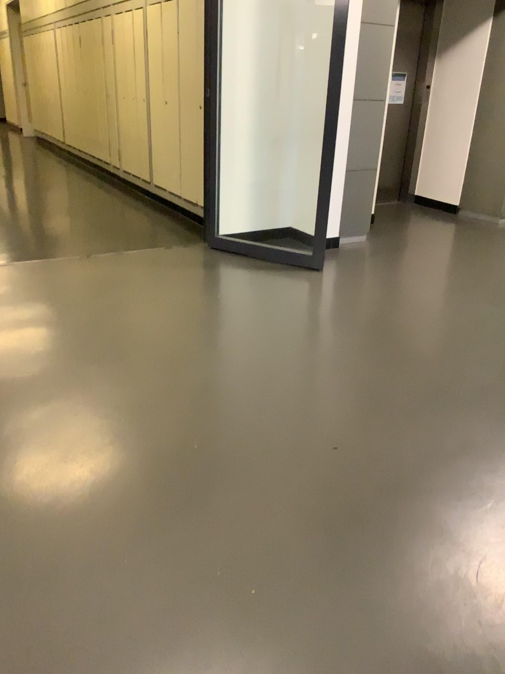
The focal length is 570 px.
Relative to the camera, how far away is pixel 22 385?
2.36 m

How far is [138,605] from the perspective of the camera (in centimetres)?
139

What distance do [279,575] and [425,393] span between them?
3.91 ft

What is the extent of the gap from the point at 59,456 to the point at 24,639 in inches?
27.6

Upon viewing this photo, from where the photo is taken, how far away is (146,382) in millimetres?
2426

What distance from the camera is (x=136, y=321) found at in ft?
9.89

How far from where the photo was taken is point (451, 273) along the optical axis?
3.98m

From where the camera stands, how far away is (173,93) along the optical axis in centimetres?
490

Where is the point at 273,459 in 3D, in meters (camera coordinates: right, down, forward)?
(0.07, 0.42, 1.97)

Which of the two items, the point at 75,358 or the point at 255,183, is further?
the point at 255,183

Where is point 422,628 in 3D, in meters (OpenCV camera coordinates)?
(0.41, 0.70, 1.37)

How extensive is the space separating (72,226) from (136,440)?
320 cm

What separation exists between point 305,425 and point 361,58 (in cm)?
303

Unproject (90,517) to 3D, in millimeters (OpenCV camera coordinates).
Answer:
(-475, 531, 1670)

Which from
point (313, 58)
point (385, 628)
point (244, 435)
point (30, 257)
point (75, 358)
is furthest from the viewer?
point (313, 58)

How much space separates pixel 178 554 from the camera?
156 centimetres

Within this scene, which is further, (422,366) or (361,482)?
(422,366)

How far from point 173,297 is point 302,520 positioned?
1944 millimetres

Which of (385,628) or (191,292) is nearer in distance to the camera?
(385,628)

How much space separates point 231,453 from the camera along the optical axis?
1988mm

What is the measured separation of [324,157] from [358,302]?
142 centimetres

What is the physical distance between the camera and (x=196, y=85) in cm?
467

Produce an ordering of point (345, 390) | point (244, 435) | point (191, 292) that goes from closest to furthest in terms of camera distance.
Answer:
point (244, 435) < point (345, 390) < point (191, 292)
